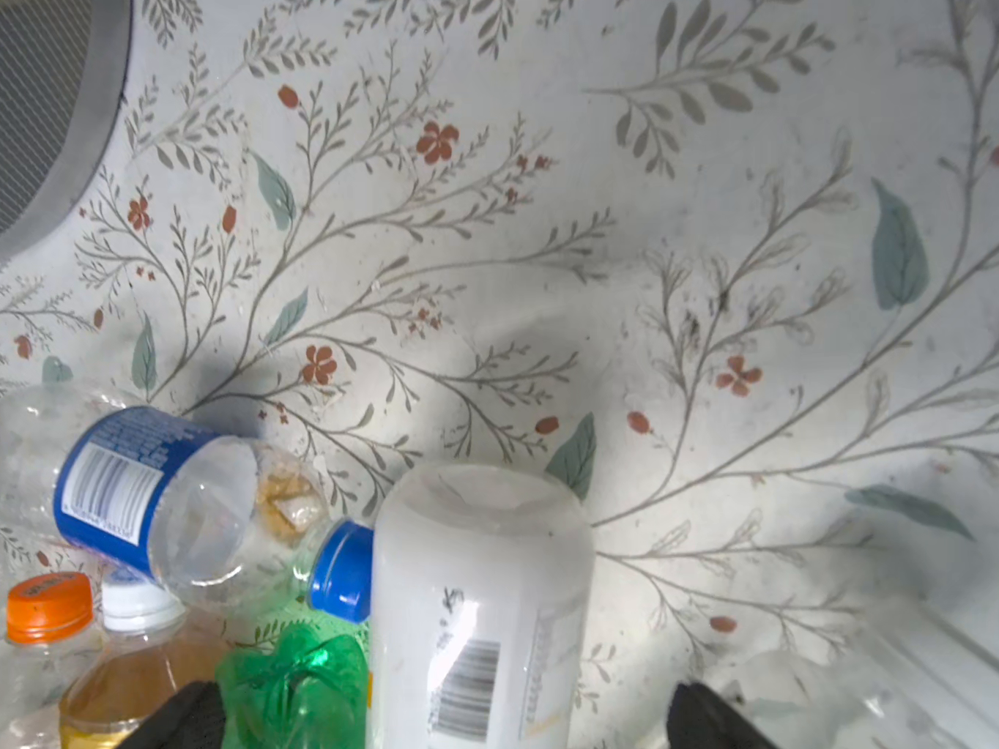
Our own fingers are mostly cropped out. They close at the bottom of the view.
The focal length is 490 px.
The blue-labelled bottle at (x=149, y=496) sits 128 mm from the gripper's fingertips.
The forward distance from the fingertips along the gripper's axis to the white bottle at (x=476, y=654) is 26 mm.
